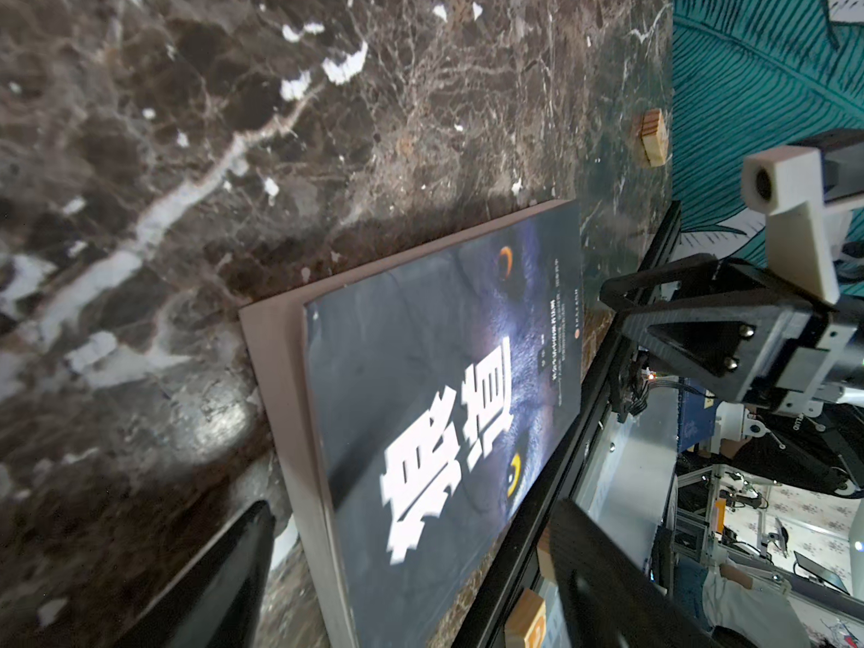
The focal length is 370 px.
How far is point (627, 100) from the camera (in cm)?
34.7
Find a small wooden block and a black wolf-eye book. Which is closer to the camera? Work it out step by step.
Small wooden block: at (654, 130), depth ≈ 38.1 cm
Black wolf-eye book: at (417, 357), depth ≈ 12.2 cm
Depths: 12.2 < 38.1
Answer: black wolf-eye book
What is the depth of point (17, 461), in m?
0.070
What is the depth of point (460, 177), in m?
0.165
